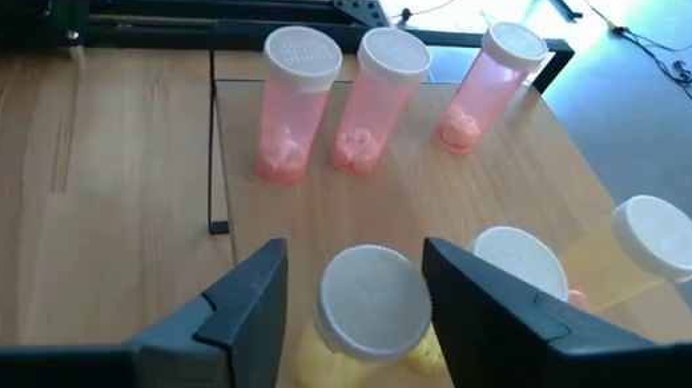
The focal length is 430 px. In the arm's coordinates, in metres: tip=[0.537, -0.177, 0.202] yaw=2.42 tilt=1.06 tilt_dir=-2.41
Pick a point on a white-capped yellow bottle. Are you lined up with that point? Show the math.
White-capped yellow bottle: at (371, 307)
Where the gripper would land if lowered vertically: (363, 255)
Offset right in the picture ≈ -0.002 m
Offset up in the picture ≈ -0.018 m
Picture right, in the arm's axes = (cos(yaw), sin(yaw)) = (cos(2.42), sin(2.42)) = (-0.751, 0.661)
Picture up, in the arm's axes = (-sin(yaw), cos(yaw)) = (-0.661, -0.751)
Move = offset right · picture right + offset up · picture up = -0.002 · (-0.751, 0.661) + (-0.018) · (-0.661, -0.751) = (0.013, 0.012) m
Target = tip + move = (0.537, -0.177) + (0.013, 0.012) = (0.550, -0.165) m
Length of the move = √(0.013² + 0.012²) = 0.018 m
Lined up (within 0.02 m)? 0.018 < 0.02, so yes
